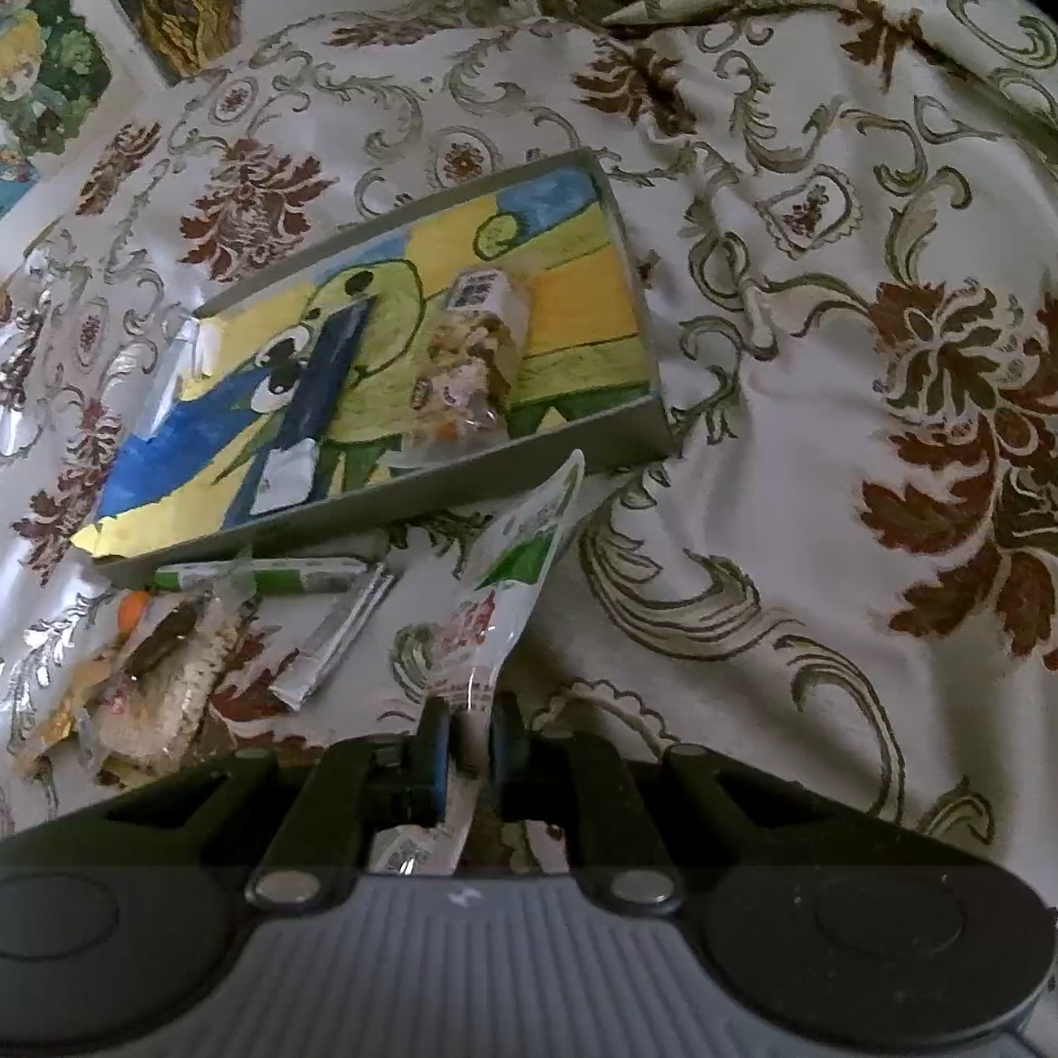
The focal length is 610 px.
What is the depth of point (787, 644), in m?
0.156
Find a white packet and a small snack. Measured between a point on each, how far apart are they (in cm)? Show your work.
White packet: at (465, 688), depth: about 12.7 cm
Small snack: at (469, 365), depth: about 25.9 cm
Gap across the image: about 11.5 cm
Depth gap = 25.9 - 12.7 = 13.2 cm
Straight-line distance = sqrt(gap across the image^2 + depth gap^2) = sqrt(11.5^2 + 13.2^2) = 17.5 cm
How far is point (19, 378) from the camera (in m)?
0.533
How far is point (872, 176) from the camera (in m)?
0.199
